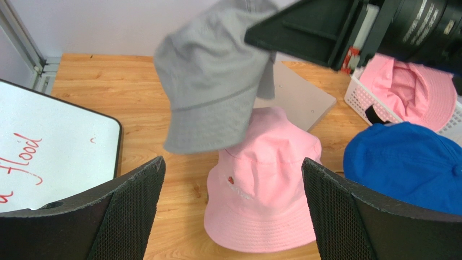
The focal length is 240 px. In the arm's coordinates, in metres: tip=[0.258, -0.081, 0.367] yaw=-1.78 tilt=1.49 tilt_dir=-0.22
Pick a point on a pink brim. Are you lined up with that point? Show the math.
Pink brim: at (244, 235)
Where the gripper would land, going straight down: (198, 251)
Gap right in the image ~ 0.063 m
Gap up in the image ~ 0.008 m
Image right, in the arm's axes = (cos(yaw), sin(yaw)) = (cos(-1.78), sin(-1.78)) = (-0.208, -0.978)
Image up, in the arm's axes = (-sin(yaw), cos(yaw)) = (0.978, -0.208)
Move = gap right * image right + gap up * image up = 0.063 * (-0.208, -0.978) + 0.008 * (0.978, -0.208) = (-0.005, -0.063) m
Goal = tip + move = (0.258, -0.081) + (-0.005, -0.063) = (0.253, -0.144) m
Distance to move = sqrt((-0.005)**2 + (-0.063)**2) = 0.063 m
Lined up (within 0.02 m)? 0.063 >= 0.02, so no
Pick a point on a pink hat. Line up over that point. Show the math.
Pink hat: at (257, 219)
Where the gripper would land, going straight down: (198, 251)
Gap right in the image ~ 0.078 m
Gap up in the image ~ 0.027 m
Image right, in the arm's axes = (cos(yaw), sin(yaw)) = (cos(-1.78), sin(-1.78)) = (-0.208, -0.978)
Image up, in the arm's axes = (-sin(yaw), cos(yaw)) = (0.978, -0.208)
Move = gap right * image right + gap up * image up = 0.078 * (-0.208, -0.978) + 0.027 * (0.978, -0.208) = (0.010, -0.082) m
Goal = tip + move = (0.258, -0.081) + (0.010, -0.082) = (0.268, -0.163) m
Distance to move = sqrt(0.010**2 + (-0.082)**2) = 0.083 m
Already lined up (within 0.02 m)? 0.083 >= 0.02, so no
